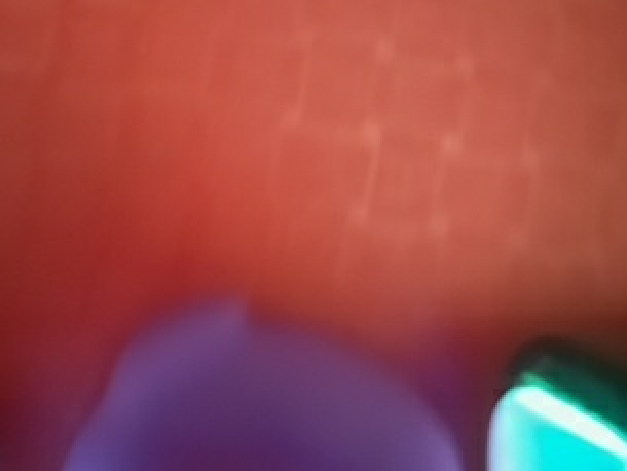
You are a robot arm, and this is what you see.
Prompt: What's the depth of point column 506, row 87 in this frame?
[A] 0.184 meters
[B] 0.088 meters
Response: B

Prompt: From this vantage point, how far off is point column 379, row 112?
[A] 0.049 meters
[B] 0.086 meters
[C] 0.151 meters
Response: B

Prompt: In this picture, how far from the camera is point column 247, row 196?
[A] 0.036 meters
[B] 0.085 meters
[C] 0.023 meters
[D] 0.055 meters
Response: B

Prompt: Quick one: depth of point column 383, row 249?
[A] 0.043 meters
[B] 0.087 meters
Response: B

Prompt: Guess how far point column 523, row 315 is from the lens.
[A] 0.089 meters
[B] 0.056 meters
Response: A

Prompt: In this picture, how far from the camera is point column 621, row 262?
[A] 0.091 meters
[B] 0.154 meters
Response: A

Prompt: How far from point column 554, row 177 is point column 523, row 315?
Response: 0.018 meters

